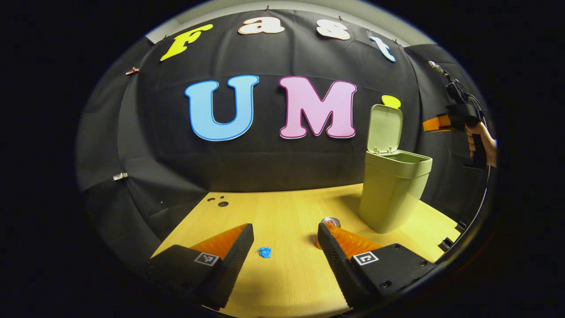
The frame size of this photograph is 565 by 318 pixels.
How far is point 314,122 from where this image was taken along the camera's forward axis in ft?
1.91

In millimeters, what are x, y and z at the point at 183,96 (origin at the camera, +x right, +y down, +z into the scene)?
(-461, -359, 475)

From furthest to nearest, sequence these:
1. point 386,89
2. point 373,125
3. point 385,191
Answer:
point 386,89
point 373,125
point 385,191

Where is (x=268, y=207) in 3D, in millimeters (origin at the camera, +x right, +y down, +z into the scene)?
(-60, 220, 599)

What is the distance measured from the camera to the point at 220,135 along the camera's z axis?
570mm

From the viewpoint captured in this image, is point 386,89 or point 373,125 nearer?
point 373,125

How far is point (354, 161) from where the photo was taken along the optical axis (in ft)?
2.19

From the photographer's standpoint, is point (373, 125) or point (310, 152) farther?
point (310, 152)

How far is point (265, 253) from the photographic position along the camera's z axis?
0.32 metres

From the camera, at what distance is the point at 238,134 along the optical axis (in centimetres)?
57.7

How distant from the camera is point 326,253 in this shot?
0.10 m

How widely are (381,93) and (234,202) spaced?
97.9 cm

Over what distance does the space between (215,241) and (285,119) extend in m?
0.57

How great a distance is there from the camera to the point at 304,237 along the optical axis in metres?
0.40

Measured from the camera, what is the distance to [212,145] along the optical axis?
1.951 ft

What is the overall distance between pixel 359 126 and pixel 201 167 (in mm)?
815

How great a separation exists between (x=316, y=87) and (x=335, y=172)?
0.48 meters

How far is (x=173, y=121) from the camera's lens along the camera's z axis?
0.51 metres

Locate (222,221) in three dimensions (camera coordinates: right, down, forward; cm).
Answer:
(-23.4, 26.0, 47.8)

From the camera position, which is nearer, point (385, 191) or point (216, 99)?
point (385, 191)

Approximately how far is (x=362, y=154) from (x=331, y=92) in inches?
15.09

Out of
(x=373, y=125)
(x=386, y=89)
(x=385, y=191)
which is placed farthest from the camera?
(x=386, y=89)

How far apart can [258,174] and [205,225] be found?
369mm
